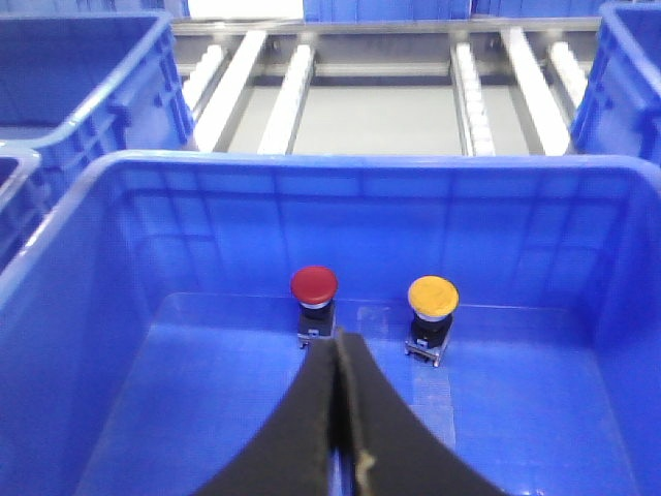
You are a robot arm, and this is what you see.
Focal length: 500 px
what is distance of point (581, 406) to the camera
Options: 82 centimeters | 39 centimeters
39 centimeters
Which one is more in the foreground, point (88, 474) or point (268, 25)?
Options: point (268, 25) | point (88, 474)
point (88, 474)
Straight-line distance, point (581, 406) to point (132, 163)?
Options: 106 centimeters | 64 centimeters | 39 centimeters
39 centimeters
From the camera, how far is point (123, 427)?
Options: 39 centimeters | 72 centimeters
39 centimeters
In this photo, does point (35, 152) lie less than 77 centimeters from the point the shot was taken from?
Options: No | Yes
Yes
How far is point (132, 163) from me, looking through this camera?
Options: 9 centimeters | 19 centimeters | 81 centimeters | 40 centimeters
40 centimeters
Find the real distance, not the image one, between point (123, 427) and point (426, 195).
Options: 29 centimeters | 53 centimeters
29 centimeters
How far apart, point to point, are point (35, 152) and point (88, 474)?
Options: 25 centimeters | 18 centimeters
25 centimeters
